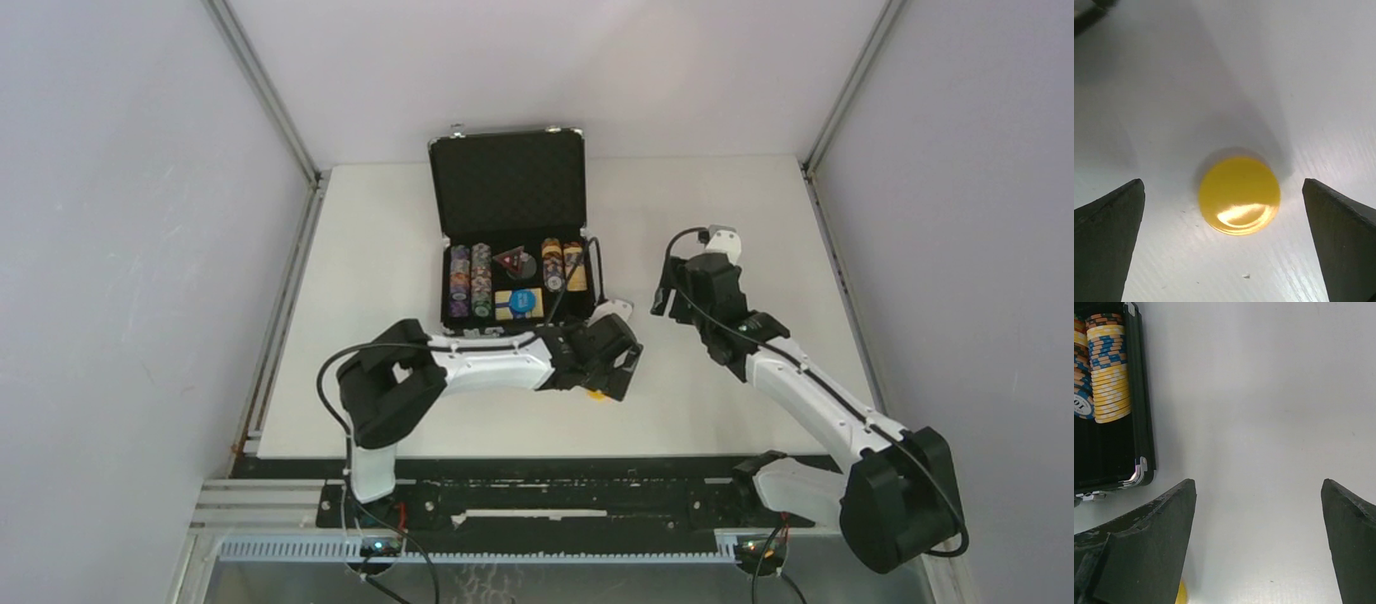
Prompt: Estimate how much forward motion is left before the fingertips come level with the case at <1140, 415>. Answer in cm.
Response: 12.2

Prompt: Does reaching the case at <1140, 415> mean moving the hand left or right?
Response: left

Prompt: Left or right: where is the chips at <1105, 371> relative to the jaws?
Response: left

